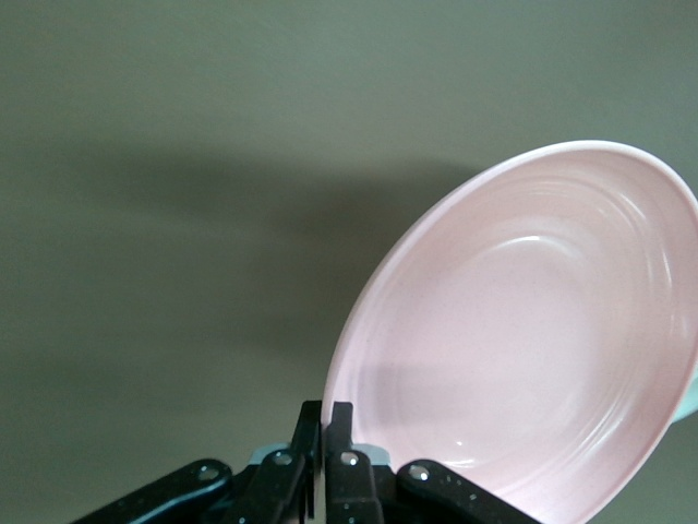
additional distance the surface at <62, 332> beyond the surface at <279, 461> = 15.2 cm
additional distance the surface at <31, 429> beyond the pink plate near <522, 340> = 8.4 cm
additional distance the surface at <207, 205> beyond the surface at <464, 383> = 5.3 cm
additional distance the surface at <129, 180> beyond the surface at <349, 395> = 6.4 cm
